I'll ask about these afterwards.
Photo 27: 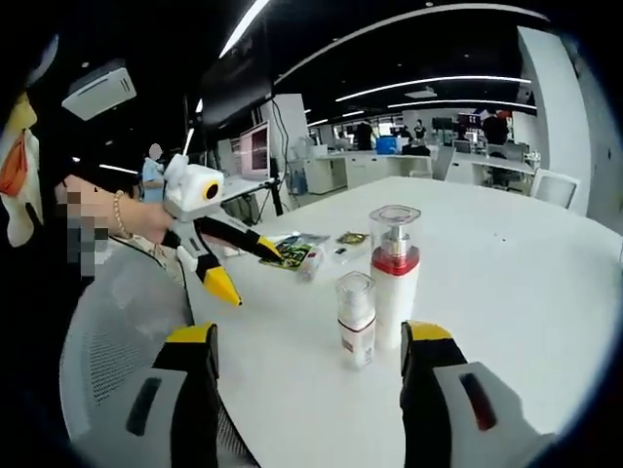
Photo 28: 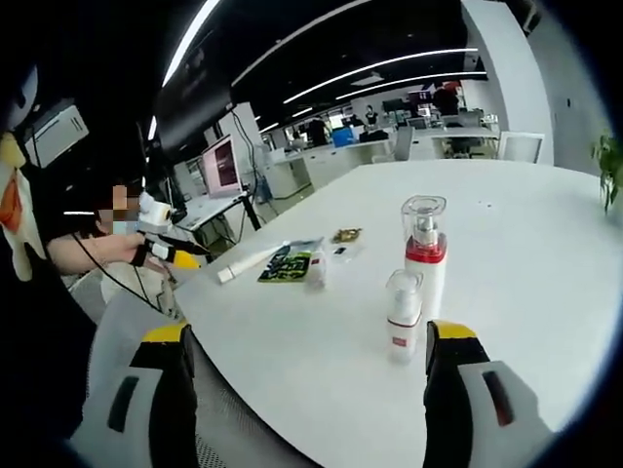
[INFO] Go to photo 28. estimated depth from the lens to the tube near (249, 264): 50.0 centimetres.
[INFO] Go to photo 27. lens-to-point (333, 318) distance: 27.9 centimetres.
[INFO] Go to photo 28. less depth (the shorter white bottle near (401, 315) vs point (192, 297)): The shorter white bottle near (401, 315).
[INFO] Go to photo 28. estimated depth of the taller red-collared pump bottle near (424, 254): 16.0 centimetres.
